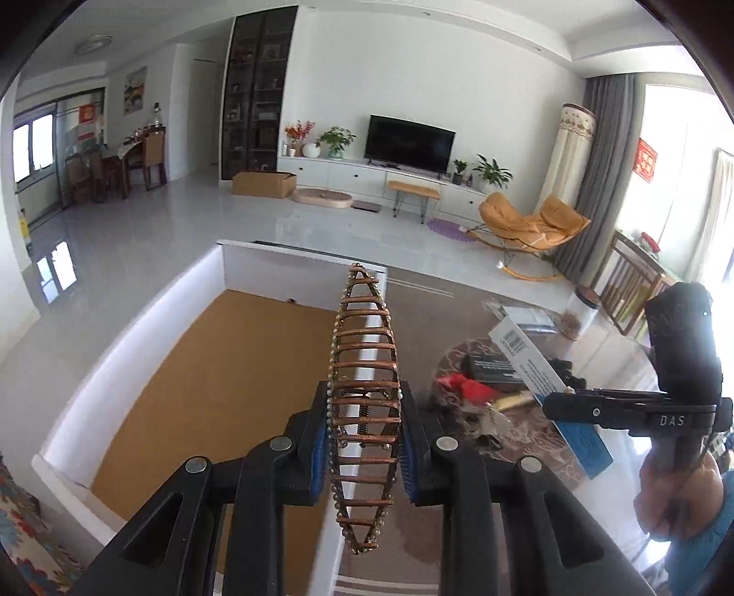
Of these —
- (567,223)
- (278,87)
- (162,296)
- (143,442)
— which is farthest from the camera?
(278,87)

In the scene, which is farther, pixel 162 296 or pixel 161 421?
pixel 162 296

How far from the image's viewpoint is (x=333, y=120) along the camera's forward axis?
2512mm

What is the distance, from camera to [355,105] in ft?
7.794

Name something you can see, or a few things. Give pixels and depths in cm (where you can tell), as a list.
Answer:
- curtained window [722,206]
- television [411,143]: 249.7 cm
- glossy white floor [183,229]: 197.1 cm
- white box [137,330]: 29.8 cm
- orange lounge chair [532,225]: 167.8 cm

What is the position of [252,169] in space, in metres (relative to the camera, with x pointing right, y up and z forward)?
(-1.286, 1.765, 2.868)

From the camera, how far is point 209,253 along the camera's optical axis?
443 millimetres

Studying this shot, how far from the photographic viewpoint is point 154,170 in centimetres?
291.5

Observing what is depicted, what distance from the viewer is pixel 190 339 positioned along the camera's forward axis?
41.7 cm

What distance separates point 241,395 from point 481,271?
1.996 m

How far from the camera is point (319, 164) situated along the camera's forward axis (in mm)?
2677

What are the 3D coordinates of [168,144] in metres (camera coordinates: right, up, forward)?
(-2.794, 2.529, 2.833)

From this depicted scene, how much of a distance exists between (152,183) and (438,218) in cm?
399.8

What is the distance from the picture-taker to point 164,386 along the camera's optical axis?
33.7 centimetres

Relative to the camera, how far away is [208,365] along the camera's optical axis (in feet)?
1.273

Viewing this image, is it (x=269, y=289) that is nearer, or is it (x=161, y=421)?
(x=161, y=421)

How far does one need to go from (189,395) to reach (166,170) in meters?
4.454

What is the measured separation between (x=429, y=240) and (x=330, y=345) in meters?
2.034
